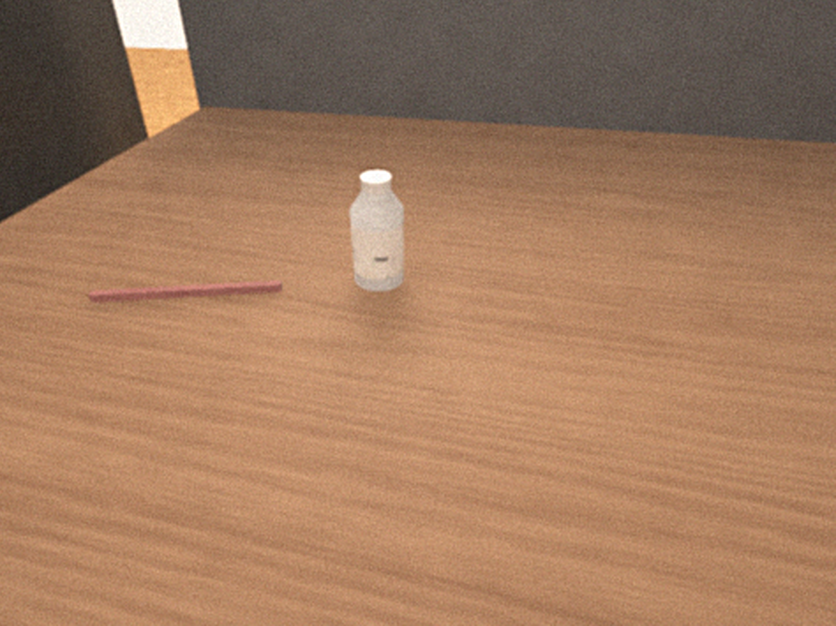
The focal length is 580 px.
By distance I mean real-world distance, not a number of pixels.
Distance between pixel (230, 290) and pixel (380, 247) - 16.8 cm
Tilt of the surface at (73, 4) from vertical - 0°
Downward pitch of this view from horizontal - 36°
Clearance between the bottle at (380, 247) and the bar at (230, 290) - 7.9 cm
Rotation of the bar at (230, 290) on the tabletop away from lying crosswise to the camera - 6°
